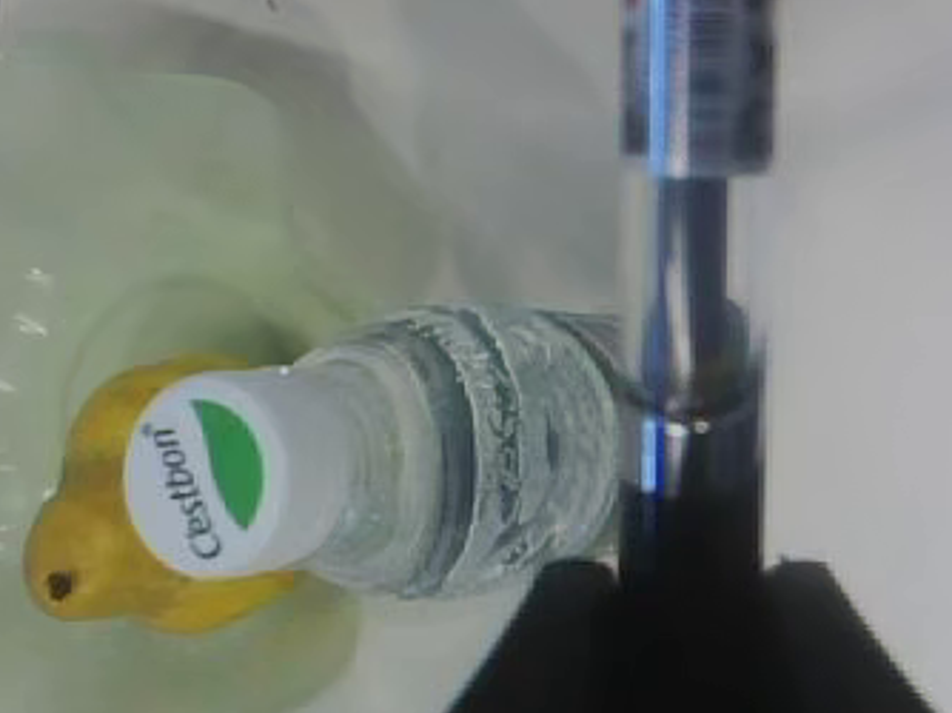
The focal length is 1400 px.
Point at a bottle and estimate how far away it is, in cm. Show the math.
Position in the image: (426, 457)
Endpoints: (371, 326), (371, 588)
Size in pixels = 588 − 326 = 262 px
Physical size ≈ 4.8 cm
Depth = focal length × physical size / size in pixels = 1400 × 4.8 / 262 = 25.6 cm
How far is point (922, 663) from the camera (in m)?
0.348
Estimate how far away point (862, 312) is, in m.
0.357
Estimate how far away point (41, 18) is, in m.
0.466
